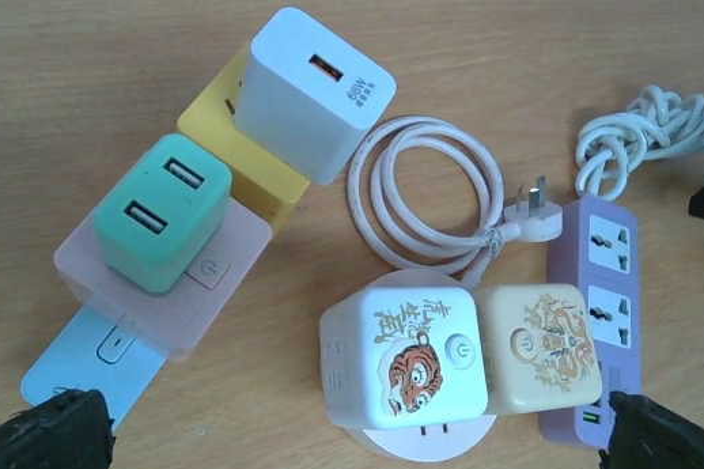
Query: If the white adapter near (x=314, y=95) had been mistakenly moved to exactly where the pink block near (x=171, y=321) is, which way would it need to go back in the image, right or left?
Result: Right
Query: Scanning the photo from the right edge inward, does the green adapter near (x=154, y=222) show up later than the yellow block near (x=265, y=185)?
Result: Yes
Query: If y grows downward from the top of the photo, does the pink block near (x=171, y=321) have a smaller y than the yellow block near (x=265, y=185)?
Result: No
Query: Viewing this image upside down (turned, not mirrored), which side of the white adapter near (x=314, y=95) is the pink block near (x=171, y=321) on, right or left?
Result: Right
